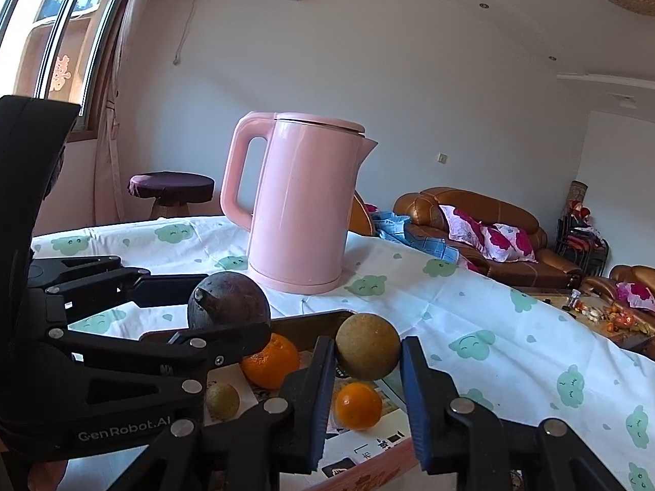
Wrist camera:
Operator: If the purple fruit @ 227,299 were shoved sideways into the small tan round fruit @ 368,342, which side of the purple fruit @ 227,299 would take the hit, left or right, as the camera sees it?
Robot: right
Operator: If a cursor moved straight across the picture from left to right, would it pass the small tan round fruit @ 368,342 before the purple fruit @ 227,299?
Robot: no
